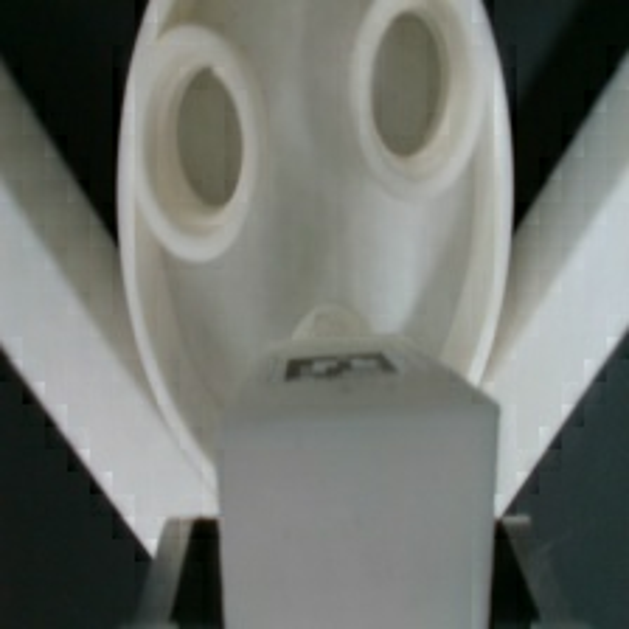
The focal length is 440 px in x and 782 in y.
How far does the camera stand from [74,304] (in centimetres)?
12.0

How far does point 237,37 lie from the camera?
127 millimetres

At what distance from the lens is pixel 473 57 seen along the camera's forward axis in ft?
0.361

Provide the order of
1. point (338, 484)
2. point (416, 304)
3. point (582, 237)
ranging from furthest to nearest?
point (416, 304) → point (582, 237) → point (338, 484)

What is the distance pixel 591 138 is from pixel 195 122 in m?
0.118

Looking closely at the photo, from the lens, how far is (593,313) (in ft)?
0.391

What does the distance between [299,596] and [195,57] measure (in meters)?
0.088

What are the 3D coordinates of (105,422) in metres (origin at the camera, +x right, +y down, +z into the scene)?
(-0.060, 0.018, 0.125)

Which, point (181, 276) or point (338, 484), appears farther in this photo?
point (181, 276)

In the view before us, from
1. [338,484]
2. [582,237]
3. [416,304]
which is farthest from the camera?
[416,304]

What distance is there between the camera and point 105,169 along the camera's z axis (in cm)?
14.0

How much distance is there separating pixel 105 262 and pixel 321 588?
0.341 feet

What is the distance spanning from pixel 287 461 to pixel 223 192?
0.086 metres

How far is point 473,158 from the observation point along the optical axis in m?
0.123

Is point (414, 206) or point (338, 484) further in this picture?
point (414, 206)

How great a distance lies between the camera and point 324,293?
0.141 meters

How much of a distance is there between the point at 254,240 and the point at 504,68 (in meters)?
0.082

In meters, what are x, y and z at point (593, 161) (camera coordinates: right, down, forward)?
(0.078, -0.024, 0.126)

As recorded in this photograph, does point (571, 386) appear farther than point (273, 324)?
No

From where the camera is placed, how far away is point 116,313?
13.1 centimetres

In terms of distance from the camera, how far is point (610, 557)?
163 millimetres

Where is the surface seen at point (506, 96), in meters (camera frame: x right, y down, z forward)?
(0.058, -0.037, 0.137)
